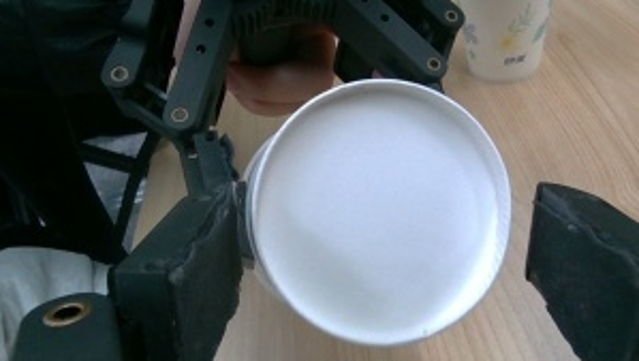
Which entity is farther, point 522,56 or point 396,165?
point 522,56

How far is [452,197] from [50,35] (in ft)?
0.870

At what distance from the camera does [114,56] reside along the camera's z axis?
0.144 meters

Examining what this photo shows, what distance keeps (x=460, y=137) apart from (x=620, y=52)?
308 millimetres

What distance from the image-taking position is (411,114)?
0.096 metres

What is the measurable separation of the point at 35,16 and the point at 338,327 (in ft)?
0.873

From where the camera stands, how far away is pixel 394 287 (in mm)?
94

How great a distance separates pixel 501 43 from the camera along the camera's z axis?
0.313 m

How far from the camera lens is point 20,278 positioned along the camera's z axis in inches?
13.06

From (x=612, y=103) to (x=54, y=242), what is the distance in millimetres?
443

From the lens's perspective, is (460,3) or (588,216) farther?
(460,3)

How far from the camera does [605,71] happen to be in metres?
0.316

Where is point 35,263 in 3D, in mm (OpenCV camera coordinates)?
(-209, 62, 353)

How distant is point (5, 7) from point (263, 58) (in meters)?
0.179

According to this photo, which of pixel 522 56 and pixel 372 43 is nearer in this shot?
pixel 372 43

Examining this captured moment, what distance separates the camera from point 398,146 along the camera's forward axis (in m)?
0.096

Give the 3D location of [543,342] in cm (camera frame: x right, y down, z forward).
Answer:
(10.4, 7.5, 20.8)

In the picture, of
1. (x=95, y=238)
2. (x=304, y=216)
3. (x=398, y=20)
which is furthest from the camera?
(x=95, y=238)

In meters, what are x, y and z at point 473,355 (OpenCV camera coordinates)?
(0.073, 0.083, 0.214)

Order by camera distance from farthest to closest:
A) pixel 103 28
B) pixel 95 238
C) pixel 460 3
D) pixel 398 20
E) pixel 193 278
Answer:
1. pixel 95 238
2. pixel 460 3
3. pixel 103 28
4. pixel 398 20
5. pixel 193 278

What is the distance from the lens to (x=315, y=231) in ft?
0.307

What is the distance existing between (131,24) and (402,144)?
0.097m

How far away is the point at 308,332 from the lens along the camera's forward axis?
248mm
